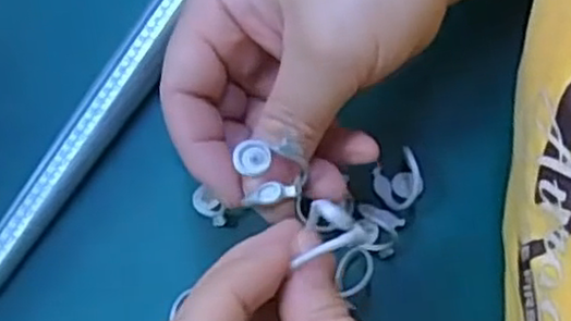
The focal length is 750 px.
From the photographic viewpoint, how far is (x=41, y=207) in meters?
0.29

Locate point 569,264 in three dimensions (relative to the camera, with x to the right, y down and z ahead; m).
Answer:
(0.074, 0.027, 0.203)

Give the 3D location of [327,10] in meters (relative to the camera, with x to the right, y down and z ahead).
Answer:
(0.012, -0.044, 0.220)

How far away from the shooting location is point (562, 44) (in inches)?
8.53

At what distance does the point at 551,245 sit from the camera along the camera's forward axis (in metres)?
0.21

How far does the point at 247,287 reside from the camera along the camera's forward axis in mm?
196

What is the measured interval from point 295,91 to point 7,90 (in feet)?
0.48

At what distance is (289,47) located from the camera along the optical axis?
0.741 feet

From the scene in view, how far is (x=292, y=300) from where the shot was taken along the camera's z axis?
211 millimetres

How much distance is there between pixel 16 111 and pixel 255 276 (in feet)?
0.53

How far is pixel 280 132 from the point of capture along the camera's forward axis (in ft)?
0.78

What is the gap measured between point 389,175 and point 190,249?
3.35 inches

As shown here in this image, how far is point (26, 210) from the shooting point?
0.941 feet

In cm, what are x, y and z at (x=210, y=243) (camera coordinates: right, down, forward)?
(-3.0, 3.3, 30.1)

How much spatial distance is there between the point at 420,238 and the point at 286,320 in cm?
10.7

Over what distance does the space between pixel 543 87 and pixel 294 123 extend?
7.4 centimetres

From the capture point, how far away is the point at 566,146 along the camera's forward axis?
211mm
